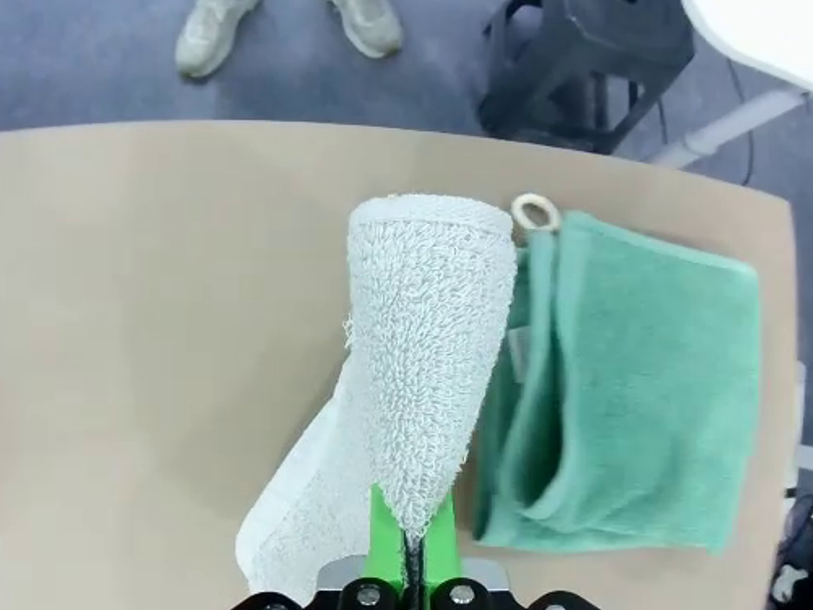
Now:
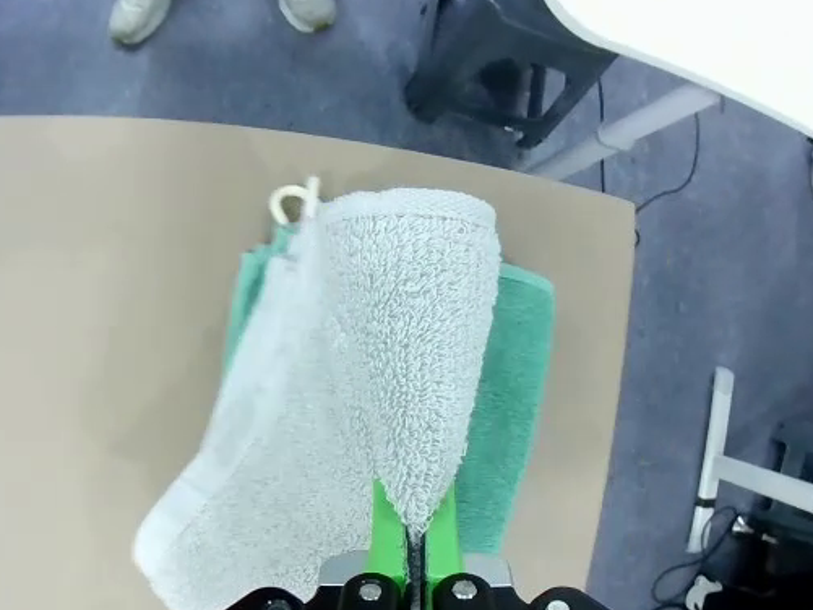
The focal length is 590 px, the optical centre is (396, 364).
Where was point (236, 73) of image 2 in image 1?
[309, 102]
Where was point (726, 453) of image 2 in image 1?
[803, 442]
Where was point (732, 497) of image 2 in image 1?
[811, 484]
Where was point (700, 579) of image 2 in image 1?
[786, 569]
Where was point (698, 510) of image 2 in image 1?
[782, 500]
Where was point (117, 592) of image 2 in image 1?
hidden
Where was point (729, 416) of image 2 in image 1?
[803, 406]
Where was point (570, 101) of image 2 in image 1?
[641, 111]
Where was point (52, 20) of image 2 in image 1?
[112, 56]
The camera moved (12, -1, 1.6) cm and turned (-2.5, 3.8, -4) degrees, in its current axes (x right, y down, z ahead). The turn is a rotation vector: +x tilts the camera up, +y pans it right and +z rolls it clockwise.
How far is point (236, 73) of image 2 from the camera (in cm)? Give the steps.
Same point in image 1: (309, 102)
Lens distortion: too large to triangulate
Depth by eye ≈ 113.1 cm
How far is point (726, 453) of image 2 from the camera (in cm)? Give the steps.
Same point in image 1: (803, 442)
Lens distortion: too large to triangulate
Depth by eye ≈ 142.5 cm
